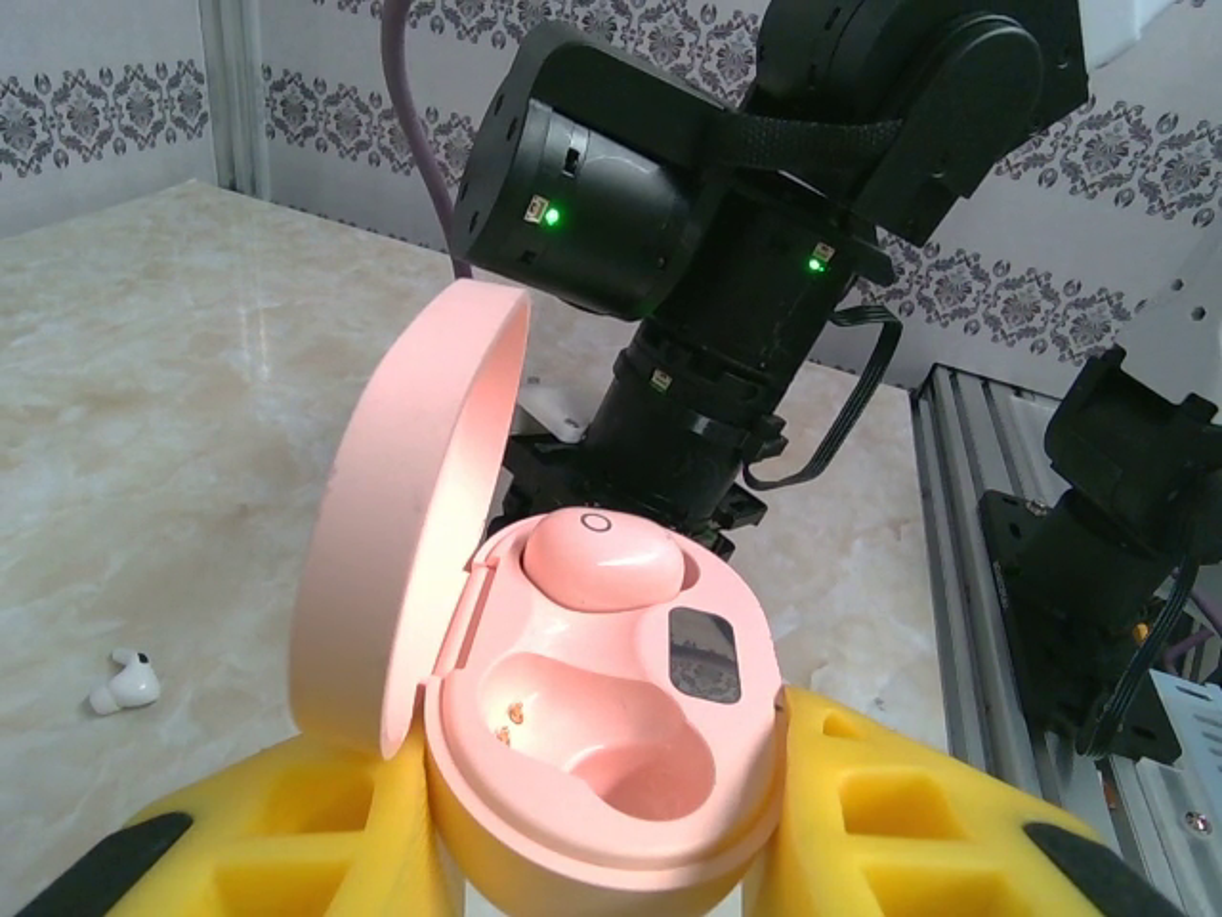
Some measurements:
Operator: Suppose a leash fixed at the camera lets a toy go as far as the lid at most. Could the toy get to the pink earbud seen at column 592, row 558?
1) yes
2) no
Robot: 2
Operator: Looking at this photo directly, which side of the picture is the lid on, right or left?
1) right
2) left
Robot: 2
